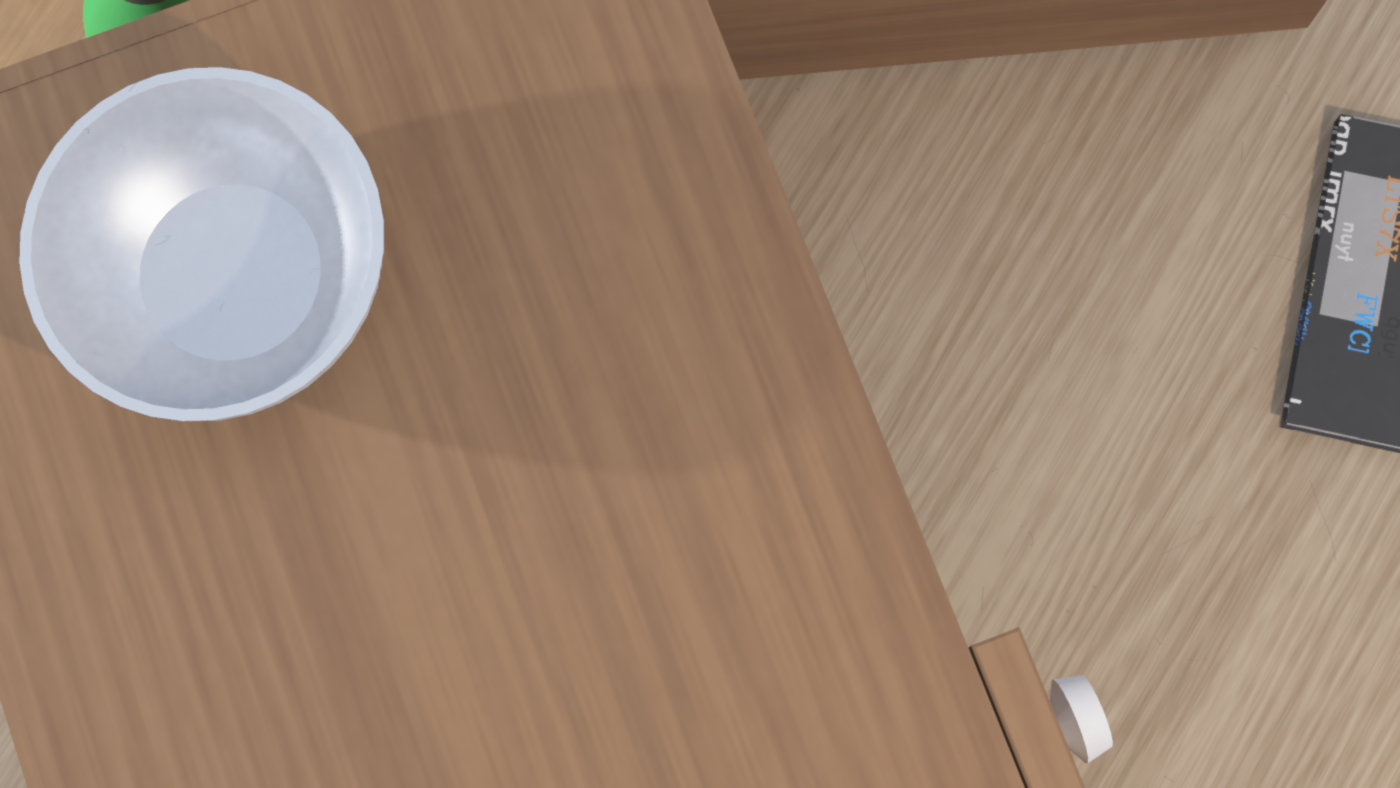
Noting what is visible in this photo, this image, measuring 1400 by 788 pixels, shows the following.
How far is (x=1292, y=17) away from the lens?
808mm

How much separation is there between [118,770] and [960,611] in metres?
0.33

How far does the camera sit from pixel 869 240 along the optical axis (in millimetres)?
811

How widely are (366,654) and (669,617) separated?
0.269 feet

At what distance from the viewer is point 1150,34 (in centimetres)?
81.2

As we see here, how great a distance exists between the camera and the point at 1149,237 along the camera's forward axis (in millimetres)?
809

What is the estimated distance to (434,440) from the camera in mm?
587

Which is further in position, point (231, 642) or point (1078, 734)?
point (1078, 734)

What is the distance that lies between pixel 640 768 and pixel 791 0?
0.30 m

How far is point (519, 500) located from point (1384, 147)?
39.5cm

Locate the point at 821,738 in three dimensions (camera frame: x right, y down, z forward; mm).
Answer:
(32, 91, 569)

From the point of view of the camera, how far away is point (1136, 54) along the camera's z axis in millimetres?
823

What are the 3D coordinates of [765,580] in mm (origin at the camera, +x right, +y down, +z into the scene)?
(18, 50, 578)

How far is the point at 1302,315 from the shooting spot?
801mm

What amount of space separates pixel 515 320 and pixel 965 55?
29.1 centimetres

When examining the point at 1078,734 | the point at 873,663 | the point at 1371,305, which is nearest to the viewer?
the point at 873,663

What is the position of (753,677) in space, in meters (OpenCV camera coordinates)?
(0.014, 0.076, 0.573)

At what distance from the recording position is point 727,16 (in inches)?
29.75

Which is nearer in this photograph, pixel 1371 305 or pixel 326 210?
pixel 326 210

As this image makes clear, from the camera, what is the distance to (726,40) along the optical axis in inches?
30.65

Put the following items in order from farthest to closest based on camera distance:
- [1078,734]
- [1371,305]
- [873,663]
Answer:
1. [1371,305]
2. [1078,734]
3. [873,663]

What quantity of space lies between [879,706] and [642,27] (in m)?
0.20

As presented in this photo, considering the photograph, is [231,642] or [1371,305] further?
[1371,305]
